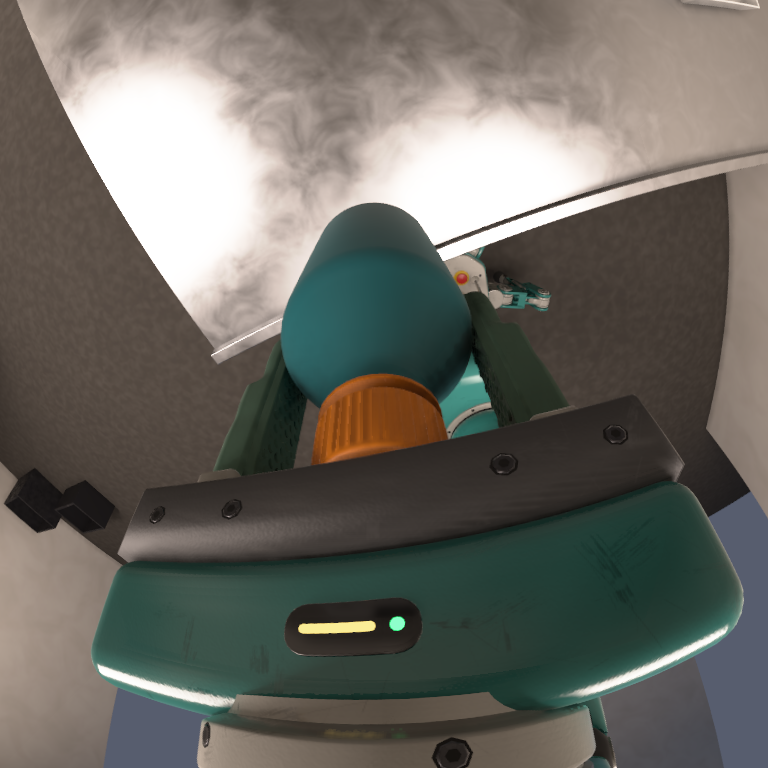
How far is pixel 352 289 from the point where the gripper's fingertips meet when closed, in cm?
4.9

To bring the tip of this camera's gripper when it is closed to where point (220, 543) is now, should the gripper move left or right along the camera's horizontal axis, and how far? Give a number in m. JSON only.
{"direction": "left", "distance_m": 0.029}

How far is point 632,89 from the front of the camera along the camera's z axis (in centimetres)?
30.6

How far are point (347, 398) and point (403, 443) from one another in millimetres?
20

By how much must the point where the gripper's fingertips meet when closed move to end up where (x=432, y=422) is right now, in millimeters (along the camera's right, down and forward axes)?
(11, 28, -71)

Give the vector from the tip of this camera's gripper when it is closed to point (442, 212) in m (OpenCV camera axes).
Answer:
(0.072, -0.190, 0.274)

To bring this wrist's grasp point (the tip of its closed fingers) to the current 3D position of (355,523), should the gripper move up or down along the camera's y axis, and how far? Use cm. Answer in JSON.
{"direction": "down", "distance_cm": 4.2}

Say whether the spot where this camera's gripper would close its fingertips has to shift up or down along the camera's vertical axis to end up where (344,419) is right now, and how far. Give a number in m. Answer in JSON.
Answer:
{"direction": "down", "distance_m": 0.027}

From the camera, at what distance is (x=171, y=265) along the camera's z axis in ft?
1.468

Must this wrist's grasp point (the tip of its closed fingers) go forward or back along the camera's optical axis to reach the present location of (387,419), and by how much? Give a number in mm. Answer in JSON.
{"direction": "back", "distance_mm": 78}

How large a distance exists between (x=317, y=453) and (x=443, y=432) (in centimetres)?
2.8

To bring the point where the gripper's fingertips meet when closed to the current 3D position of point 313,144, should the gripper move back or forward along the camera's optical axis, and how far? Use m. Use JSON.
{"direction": "forward", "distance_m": 0.219}

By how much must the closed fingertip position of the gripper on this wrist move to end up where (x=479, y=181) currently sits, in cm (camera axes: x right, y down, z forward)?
(11.6, -22.5, 24.9)

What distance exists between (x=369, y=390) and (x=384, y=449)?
17 mm

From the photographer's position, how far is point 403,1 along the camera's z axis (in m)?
0.265

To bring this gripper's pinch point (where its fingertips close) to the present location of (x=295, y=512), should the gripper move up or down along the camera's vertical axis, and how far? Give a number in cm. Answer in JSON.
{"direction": "down", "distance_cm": 4.2}

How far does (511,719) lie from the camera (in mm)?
28

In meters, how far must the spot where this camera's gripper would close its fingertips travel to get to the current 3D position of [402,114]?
0.351

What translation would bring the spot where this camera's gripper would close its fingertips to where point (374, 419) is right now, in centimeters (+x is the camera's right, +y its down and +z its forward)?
(-0.1, 2.7, -7.8)

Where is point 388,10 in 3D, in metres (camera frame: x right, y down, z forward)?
(0.005, -0.415, 0.272)
